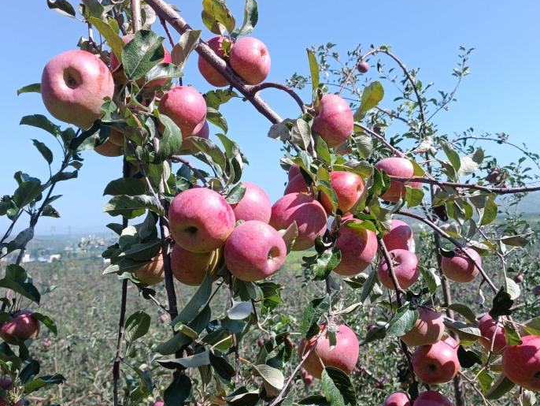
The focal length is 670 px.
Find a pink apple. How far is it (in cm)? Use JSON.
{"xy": [76, 87], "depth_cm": 75.2}
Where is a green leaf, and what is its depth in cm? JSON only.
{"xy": [338, 389], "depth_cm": 77.7}
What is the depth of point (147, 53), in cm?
73.8
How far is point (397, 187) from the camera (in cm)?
96.4
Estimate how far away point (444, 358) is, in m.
0.924
